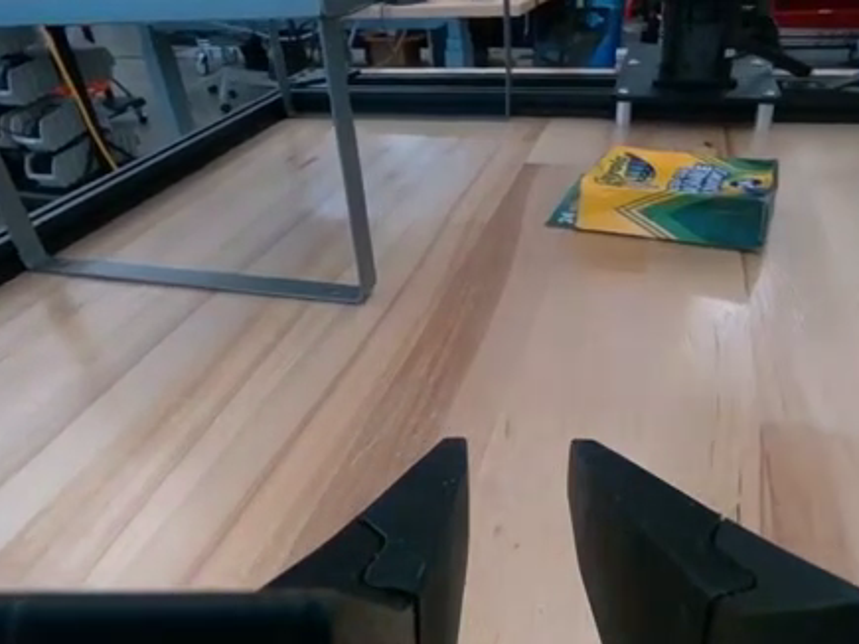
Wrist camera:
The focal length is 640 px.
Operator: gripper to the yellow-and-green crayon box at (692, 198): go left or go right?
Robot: That's right.
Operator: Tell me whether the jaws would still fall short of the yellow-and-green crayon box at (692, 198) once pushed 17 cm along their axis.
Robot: yep
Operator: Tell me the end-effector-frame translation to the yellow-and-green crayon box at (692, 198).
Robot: Move the gripper 10.7 cm to the right, 2.2 cm up and 24.3 cm forward.
